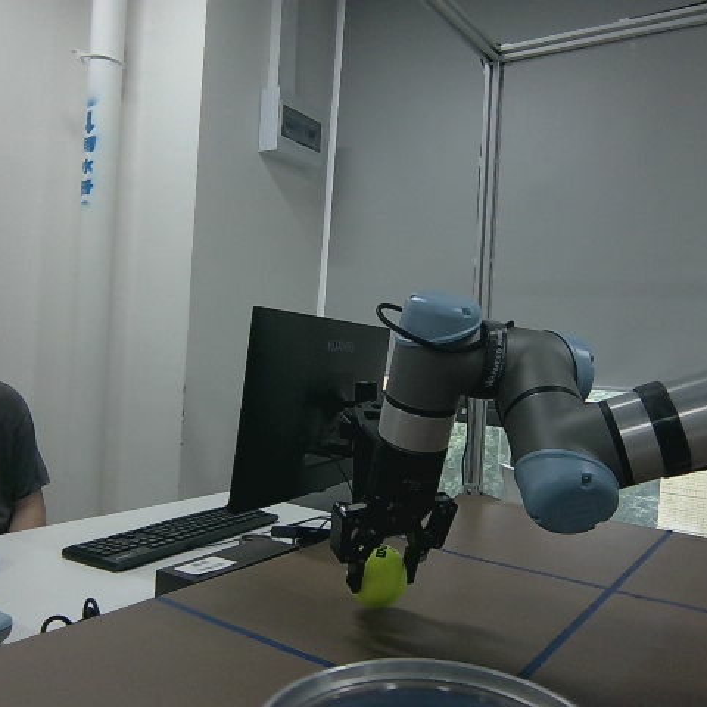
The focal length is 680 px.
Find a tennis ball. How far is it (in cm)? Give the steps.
Location: (385, 575)
Opposite edges: (375, 607), (394, 548)
Apparent size = √((394 - 375)² + (607 - 548)²) = 62 px
True size ≈ 7.0 cm
Depth = focal length × true size / apparent size = 680 × 7.0 / 62 = 76.8 cm
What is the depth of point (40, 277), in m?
2.46
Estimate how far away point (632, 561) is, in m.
1.00
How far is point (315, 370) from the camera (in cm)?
119.7
